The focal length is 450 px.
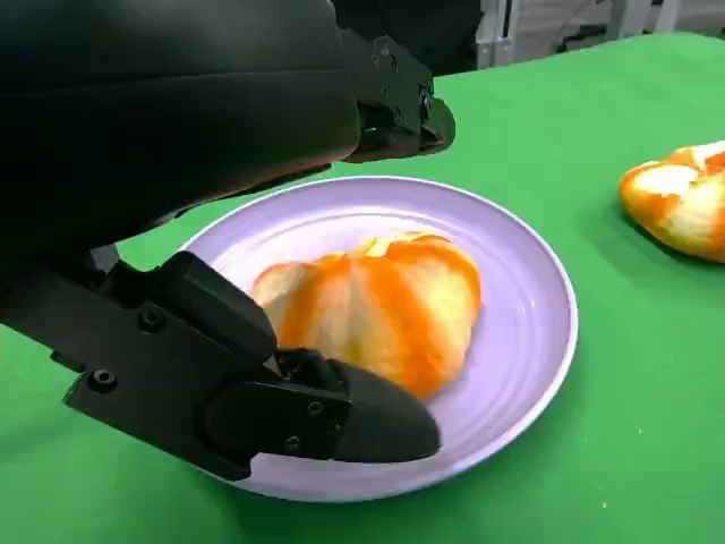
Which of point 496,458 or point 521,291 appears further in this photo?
point 521,291

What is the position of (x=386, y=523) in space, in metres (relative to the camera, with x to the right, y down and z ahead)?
(0.006, 0.084, 0.150)

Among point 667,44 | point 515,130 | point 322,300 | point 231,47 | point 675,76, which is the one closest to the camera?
point 231,47

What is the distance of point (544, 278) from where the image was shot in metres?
0.209

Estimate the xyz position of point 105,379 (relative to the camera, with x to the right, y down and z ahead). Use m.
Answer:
(-0.048, 0.019, 0.080)

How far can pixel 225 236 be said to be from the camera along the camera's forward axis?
0.254 meters

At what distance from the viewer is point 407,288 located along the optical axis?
6.45 inches

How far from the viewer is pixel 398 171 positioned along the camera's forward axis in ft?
1.123

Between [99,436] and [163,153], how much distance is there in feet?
0.561

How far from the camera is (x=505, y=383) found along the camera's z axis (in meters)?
0.182

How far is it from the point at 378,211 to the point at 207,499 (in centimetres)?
18.2

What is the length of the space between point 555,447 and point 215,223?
7.85 inches

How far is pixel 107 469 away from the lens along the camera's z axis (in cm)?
17.2

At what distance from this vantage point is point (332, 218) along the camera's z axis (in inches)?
10.95

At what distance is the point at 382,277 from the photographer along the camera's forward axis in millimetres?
164

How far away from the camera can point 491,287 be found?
0.738ft

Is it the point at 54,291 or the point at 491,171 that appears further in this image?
the point at 491,171

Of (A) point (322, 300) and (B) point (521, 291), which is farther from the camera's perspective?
(B) point (521, 291)

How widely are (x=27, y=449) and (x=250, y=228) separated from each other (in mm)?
147

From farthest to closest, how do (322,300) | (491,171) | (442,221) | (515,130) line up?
(515,130)
(491,171)
(442,221)
(322,300)

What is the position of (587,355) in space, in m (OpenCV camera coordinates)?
(0.097, 0.036, 0.197)

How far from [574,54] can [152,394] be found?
0.626 m

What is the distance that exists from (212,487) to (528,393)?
12.3 centimetres
